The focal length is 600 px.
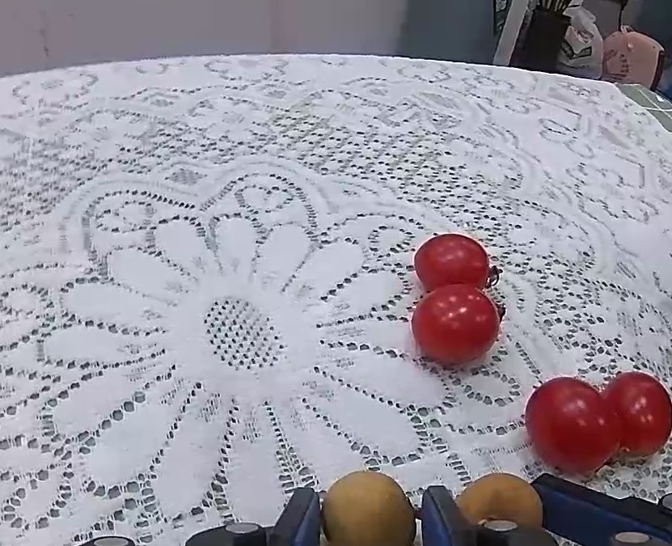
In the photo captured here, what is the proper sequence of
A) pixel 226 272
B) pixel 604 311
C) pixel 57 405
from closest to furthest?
pixel 57 405 < pixel 226 272 < pixel 604 311

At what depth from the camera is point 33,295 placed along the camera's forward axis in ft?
0.73

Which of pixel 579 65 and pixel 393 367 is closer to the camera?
pixel 393 367

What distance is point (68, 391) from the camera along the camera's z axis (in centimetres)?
19.2

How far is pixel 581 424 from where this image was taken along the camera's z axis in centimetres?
18.5

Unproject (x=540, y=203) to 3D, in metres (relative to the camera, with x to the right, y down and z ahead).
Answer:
(0.119, -0.043, 0.340)

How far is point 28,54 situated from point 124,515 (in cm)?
142.4

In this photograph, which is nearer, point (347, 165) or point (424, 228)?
point (424, 228)

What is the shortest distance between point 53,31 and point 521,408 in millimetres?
1424

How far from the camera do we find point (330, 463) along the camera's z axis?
18.7 cm

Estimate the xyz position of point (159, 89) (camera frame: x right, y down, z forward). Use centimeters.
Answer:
(-11.8, -12.5, 38.1)

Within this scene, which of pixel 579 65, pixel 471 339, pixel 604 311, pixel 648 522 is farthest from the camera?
pixel 579 65

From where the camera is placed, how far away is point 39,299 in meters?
0.22

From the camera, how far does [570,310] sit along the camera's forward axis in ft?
0.88

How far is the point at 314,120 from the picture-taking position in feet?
1.22

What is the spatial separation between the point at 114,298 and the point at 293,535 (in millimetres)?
144

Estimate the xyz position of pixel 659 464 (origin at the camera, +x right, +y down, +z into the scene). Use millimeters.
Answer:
(127, 72, 203)

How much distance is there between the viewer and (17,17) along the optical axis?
1186mm

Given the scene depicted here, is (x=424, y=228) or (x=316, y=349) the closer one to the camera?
(x=316, y=349)

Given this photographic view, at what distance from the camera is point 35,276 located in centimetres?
23.3

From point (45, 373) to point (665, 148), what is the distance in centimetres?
49.9

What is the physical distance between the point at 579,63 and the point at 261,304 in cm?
200.5

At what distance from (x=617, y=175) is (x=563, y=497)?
30.6 cm
